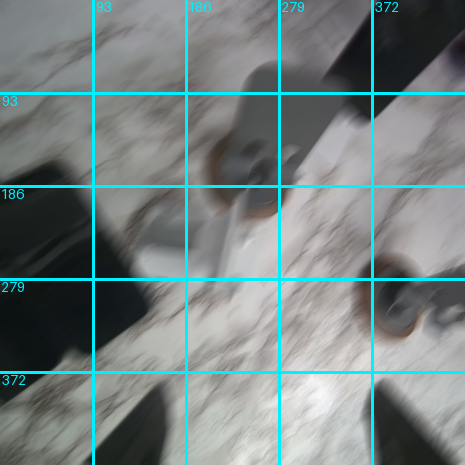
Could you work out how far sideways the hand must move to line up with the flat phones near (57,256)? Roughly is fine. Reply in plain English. Approximately 17 centimeters to the left.
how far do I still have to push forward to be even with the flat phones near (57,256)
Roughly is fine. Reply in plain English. 14 centimeters from the fingertips.
